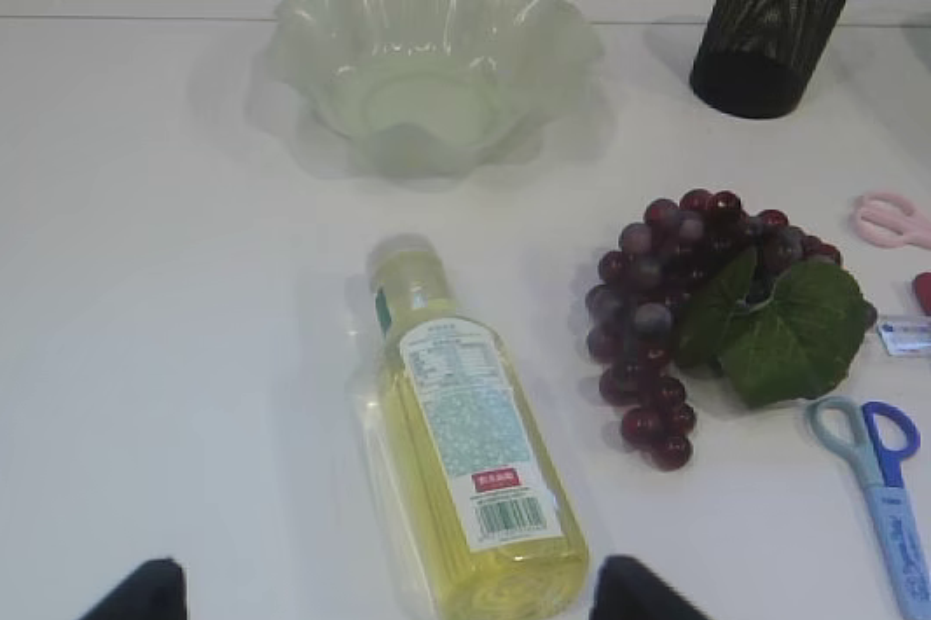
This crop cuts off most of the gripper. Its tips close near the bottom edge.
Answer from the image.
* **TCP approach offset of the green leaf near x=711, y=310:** 0.321 m
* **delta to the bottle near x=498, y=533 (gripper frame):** 0.045 m to the right, then 0.095 m down, then 0.184 m forward
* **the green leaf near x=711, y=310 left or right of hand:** Right
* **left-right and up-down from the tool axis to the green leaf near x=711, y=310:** 0.167 m to the right, then 0.045 m down
